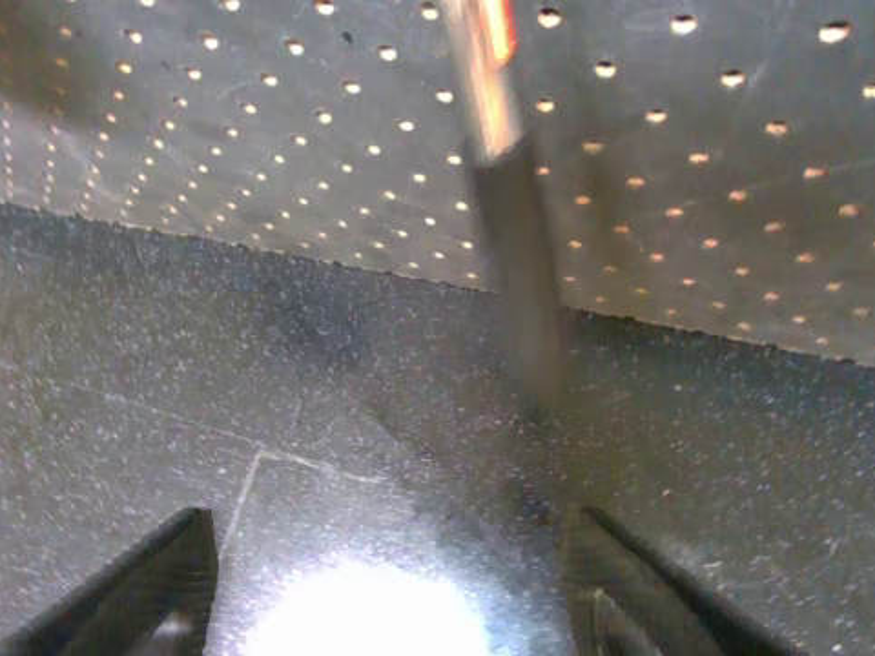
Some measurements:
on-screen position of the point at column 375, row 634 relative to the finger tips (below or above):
below
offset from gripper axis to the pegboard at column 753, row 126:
3.2 inches right / 2.0 inches up
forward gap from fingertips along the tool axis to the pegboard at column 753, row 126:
2.7 inches
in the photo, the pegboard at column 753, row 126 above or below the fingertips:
above
